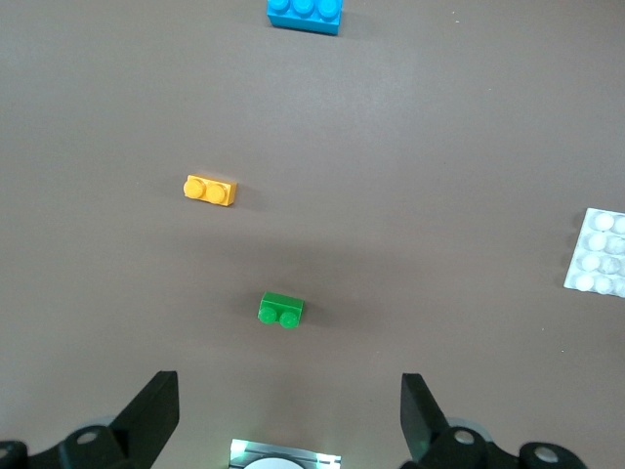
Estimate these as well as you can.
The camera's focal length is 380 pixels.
Prompt: How far is point <559, 350> to point <134, 439>?
(A) 0.684 m
(B) 1.314 m
Response: (A) 0.684 m

Prompt: How far away does point <236, 256> sit from the point where this was shot?
(A) 2.847 m
(B) 1.297 m
(C) 0.591 m
Response: (C) 0.591 m

Prompt: Tell me which of point <100, 448> and point <105, 59> is more distant from the lens.
(A) point <105, 59>
(B) point <100, 448>
Response: (A) point <105, 59>

Prompt: closer to camera: point <398, 32> or point <339, 401>?
(A) point <398, 32>
(B) point <339, 401>
Response: (A) point <398, 32>

Prompt: Checking: how far is point <339, 401> from point <100, 448>?
(A) 1.900 m
(B) 1.061 m
(C) 0.331 m
(D) 0.593 m
Response: (D) 0.593 m

Prompt: Which is the far one, point <559, 350> or point <134, 439>?
(A) point <559, 350>
(B) point <134, 439>
Response: (A) point <559, 350>

